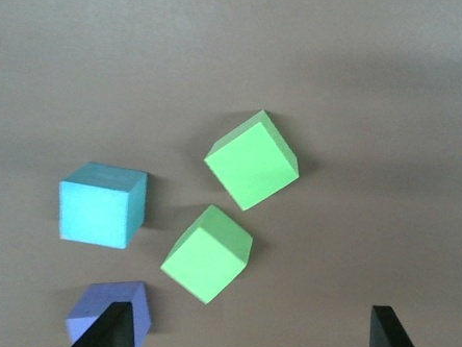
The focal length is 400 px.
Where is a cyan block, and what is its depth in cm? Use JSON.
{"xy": [102, 197], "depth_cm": 36.3}
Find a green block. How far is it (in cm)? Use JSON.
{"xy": [208, 256], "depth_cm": 38.2}
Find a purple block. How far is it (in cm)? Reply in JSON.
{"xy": [98, 298], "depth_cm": 43.4}
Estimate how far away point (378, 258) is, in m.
0.452
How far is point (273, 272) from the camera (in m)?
0.457
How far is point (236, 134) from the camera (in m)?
0.363
